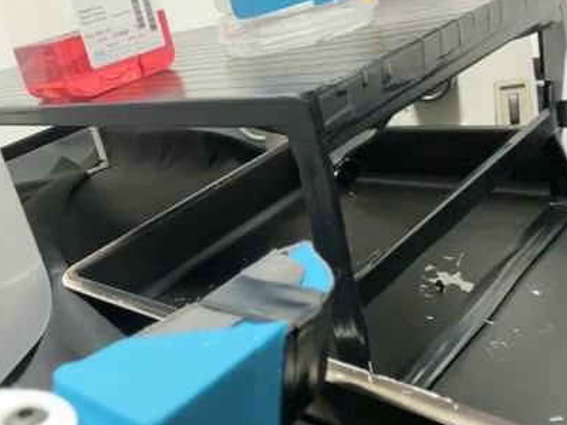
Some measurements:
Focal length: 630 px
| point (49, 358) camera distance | 375 mm. |
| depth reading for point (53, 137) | 747 mm. |
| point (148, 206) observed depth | 604 mm. |
